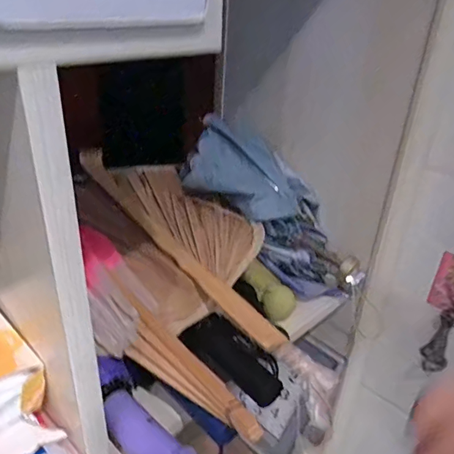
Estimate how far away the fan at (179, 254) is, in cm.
54.2
